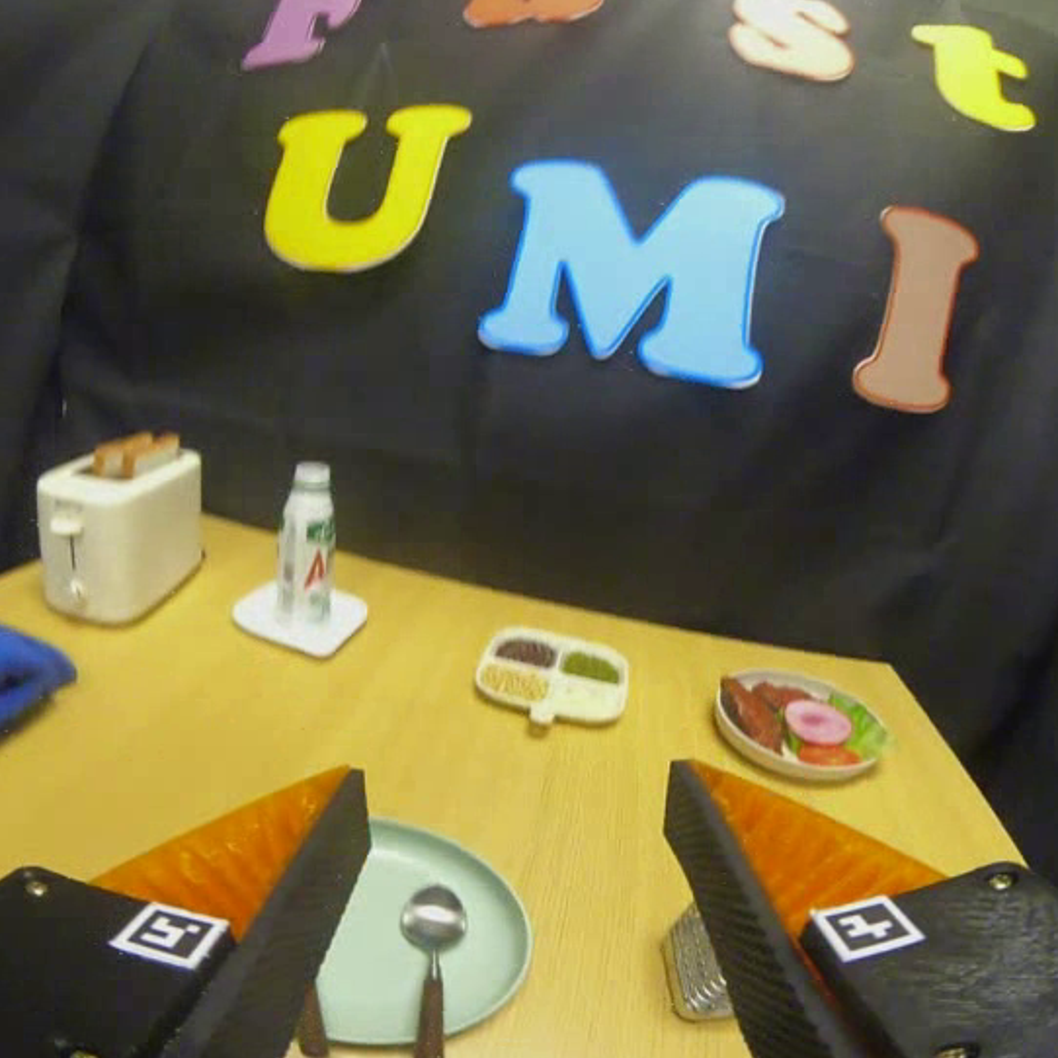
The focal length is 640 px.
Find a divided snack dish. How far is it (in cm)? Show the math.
Position in the image: (555, 674)
Endpoints: (476, 661), (628, 699)
Span in the image = √((628 - 476)² + (699 - 661)²) = 157 px
True span ≈ 16.6 cm
Distance = focal length · true span / span in the image = 640 · 16.6 / 157 = 67.7 cm
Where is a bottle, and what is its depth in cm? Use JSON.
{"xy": [307, 543], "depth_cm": 65.9}
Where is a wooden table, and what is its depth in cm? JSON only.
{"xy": [180, 731], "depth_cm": 47.1}
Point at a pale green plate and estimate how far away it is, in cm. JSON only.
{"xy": [494, 937], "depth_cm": 30.9}
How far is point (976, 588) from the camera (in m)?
0.735
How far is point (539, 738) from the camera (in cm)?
56.3
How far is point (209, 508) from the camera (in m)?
0.982
